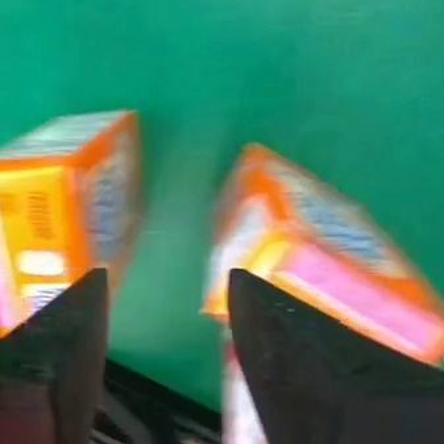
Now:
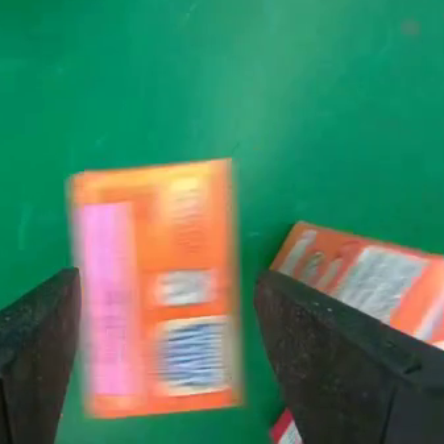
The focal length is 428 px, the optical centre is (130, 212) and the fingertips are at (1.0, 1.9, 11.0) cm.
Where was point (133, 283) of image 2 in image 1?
[5, 256]
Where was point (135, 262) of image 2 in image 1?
[4, 242]
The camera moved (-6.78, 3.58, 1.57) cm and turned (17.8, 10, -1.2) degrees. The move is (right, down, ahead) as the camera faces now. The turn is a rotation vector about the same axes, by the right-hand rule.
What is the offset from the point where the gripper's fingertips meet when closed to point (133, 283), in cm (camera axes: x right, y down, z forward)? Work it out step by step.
Same point in image 1: (5, 256)
Lens distortion: small
With the camera's turn undone = (5, 256) rotated by (-17.8, -10, 1.2) degrees = (-100, 405)
Disparity in x = -100 − 133 = -233 px
Pixels from centre = -100 − 130 = -230 px
Depth = (focal length × move right − pixels from centre × move ahead) / disparity = (428 × (-6.78) − (-230) × 1.57) / (-233) = (-2901.84 − (-361.1)) / (-233) = -2540.74 / (-233) = 10.9 cm
Right of the camera = (x − centre x) × depth / focal length = (133 − 130) × 10.9 / 428 = 0.1 cm
Down from the camera = (y − centre y) × depth / focal length = (283 − 212) × 10.9 / 428 = 1.8 cm
From the fingertips = (right, down, depth) − fingertips = (0.1, 1.8, 10.9) − (1.0, 1.9, 11.0) = (-0.9, -0.1, -0.1) cm
Between the fingers? yes
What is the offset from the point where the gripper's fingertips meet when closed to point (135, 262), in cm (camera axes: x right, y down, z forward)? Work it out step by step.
Same point in image 1: (4, 242)
Lens distortion: small
With the camera's turn undone = (4, 242) rotated by (-17.8, -10, 1.2) degrees = (-99, 387)
Disparity in x = -99 − 135 = -234 px
Pixels from centre = -99 − 130 = -229 px
Depth = (focal length × move right − pixels from centre × move ahead) / disparity = (428 × (-6.78) − (-229) × 1.57) / (-234) = (-2901.84 − (-359.53)) / (-234) = -2542.31 / (-234) = 10.9 cm
Right of the camera = (x − centre x) × depth / focal length = (135 − 130) × 10.9 / 428 = 0.1 cm
Down from the camera = (y − centre y) × depth / focal length = (262 − 212) × 10.9 / 428 = 1.3 cm
From the fingertips = (right, down, depth) − fingertips = (0.1, 1.3, 10.9) − (1.0, 1.9, 11.0) = (-0.9, -0.6, -0.1) cm
Between the fingers? yes
